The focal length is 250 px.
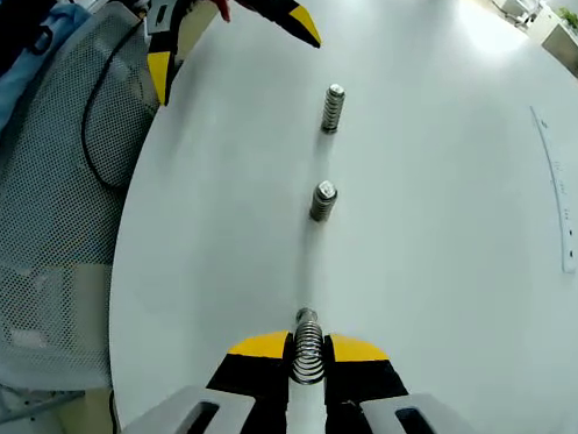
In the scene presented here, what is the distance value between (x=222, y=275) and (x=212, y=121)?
6.17 inches

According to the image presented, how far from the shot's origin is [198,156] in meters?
0.229

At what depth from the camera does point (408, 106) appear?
237 mm

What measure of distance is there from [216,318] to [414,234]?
7.43 inches

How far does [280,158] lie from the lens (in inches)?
8.84

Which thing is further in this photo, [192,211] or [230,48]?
[230,48]

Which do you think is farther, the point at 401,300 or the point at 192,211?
the point at 192,211

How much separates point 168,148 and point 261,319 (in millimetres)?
194

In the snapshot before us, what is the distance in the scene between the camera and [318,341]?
106mm

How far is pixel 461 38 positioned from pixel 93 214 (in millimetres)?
631

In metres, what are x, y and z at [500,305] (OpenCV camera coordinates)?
(0.223, 0.095, 0.178)

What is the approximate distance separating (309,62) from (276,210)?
191 mm

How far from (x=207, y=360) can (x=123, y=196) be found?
0.687 feet

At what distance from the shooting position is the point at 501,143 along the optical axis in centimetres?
22.4

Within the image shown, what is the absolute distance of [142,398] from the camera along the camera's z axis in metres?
0.170

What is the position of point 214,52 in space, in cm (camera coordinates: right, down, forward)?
(-10.4, -22.2, 27.1)

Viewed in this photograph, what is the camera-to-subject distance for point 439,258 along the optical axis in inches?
7.69

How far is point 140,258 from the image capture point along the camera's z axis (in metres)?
0.206

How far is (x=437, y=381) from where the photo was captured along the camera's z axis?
0.542 ft

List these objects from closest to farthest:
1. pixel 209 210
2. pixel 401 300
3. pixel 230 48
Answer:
pixel 401 300 → pixel 209 210 → pixel 230 48

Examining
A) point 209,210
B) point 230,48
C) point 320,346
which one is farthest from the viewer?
point 230,48

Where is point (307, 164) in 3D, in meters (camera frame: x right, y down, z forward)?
(0.017, -0.048, 0.222)

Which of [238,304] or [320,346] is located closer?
[320,346]
